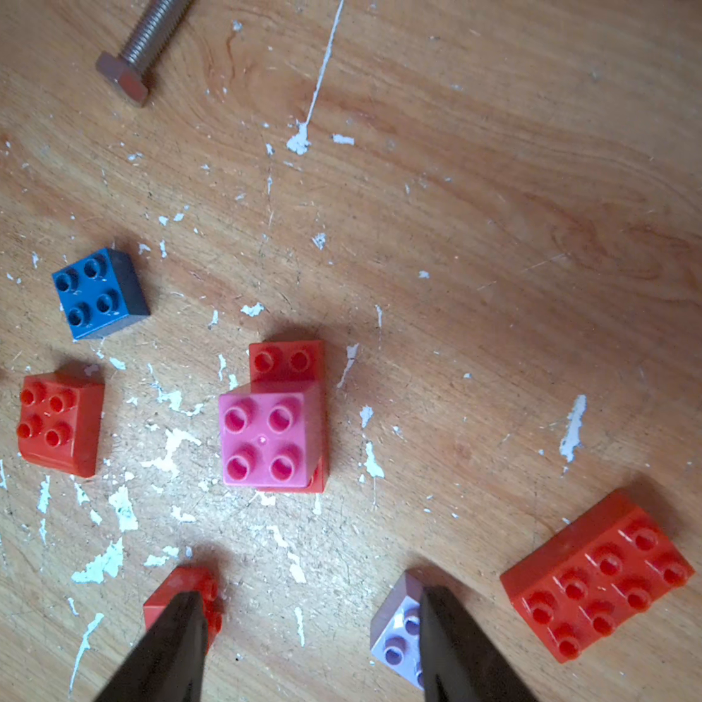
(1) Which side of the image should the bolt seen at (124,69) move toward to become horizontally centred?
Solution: right
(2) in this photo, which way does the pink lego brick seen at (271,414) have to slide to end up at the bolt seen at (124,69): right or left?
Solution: left
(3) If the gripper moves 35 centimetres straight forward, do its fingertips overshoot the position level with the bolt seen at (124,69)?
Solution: yes
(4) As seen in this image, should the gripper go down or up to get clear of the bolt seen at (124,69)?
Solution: down
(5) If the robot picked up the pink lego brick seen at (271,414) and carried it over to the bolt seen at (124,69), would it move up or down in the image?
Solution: up
